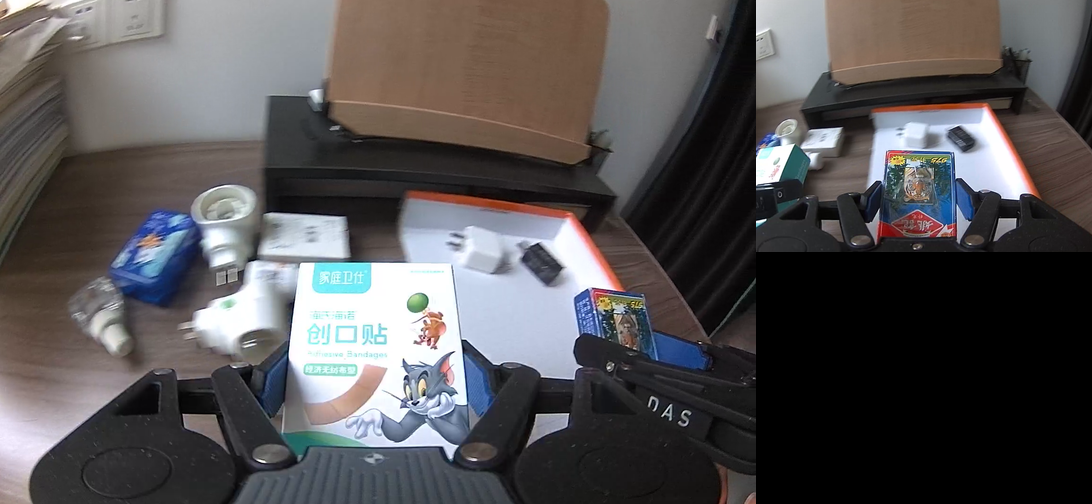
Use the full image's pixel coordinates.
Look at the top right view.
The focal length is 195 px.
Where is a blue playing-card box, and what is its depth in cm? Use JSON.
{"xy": [919, 189], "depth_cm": 13.0}
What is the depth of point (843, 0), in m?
0.30
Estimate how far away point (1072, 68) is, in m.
0.60
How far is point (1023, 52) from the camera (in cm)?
45.8
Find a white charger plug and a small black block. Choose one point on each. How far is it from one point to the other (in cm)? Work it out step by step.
White charger plug: at (915, 135), depth ≈ 33.2 cm
Small black block: at (962, 138), depth ≈ 33.2 cm
Difference in the image plane ≈ 8.1 cm
Depth difference = 33.2 - 33.2 = 0.0 cm
Straight-line distance = √(difference in the image plane² + depth difference²) = √(8.1² + 0.0²) = 8.1 cm
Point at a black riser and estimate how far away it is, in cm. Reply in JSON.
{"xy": [916, 95], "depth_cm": 35.6}
